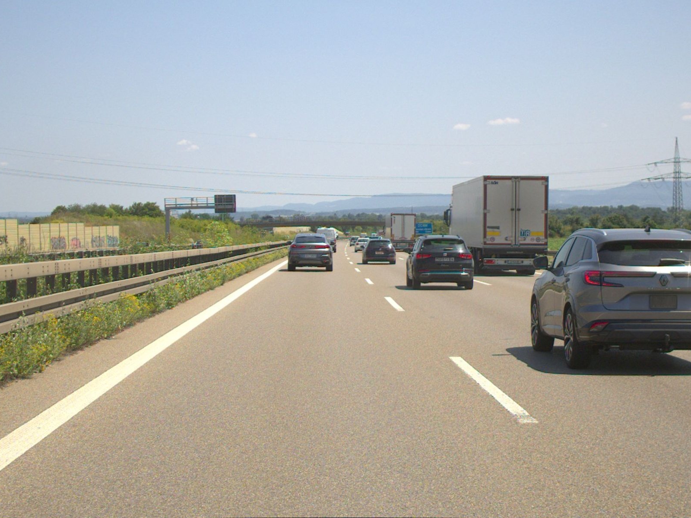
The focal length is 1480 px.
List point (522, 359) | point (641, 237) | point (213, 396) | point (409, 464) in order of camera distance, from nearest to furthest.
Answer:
1. point (409, 464)
2. point (213, 396)
3. point (641, 237)
4. point (522, 359)

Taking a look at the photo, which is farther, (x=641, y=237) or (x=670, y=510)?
(x=641, y=237)

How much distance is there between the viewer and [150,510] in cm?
826

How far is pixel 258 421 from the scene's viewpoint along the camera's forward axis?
39.9ft

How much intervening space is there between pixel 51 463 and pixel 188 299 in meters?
20.8

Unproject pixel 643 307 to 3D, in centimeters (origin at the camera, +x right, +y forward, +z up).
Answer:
(298, 1481, -49)

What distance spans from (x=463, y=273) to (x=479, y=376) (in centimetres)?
2495

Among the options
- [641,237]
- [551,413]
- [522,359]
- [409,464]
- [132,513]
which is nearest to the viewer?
[132,513]

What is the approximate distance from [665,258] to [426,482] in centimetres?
654

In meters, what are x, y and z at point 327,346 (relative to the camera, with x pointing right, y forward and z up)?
(-0.25, 20.22, -1.19)

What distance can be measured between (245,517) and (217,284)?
30683 millimetres

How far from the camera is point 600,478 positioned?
947 cm

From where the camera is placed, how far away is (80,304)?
20.3 meters

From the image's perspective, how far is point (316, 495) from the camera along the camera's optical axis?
8759 millimetres

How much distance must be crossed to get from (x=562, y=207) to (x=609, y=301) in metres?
42.8

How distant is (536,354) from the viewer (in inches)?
757

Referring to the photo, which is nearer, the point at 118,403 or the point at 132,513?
the point at 132,513

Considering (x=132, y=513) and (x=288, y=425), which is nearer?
(x=132, y=513)

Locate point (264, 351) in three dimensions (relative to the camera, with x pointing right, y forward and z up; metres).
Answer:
(-1.07, 19.41, -1.21)

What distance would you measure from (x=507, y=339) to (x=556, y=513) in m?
13.7

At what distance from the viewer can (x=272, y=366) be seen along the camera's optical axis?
1719 centimetres

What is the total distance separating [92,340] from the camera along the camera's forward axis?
1902cm

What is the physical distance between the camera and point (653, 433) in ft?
38.4
